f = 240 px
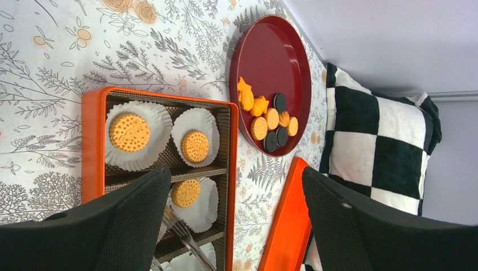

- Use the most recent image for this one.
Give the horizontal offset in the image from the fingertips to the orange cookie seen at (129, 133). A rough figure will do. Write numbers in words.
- Thirteen centimetres to the left
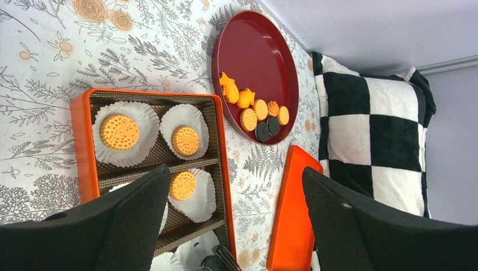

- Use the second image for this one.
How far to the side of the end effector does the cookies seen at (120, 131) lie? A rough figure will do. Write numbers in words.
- Fifteen centimetres to the left
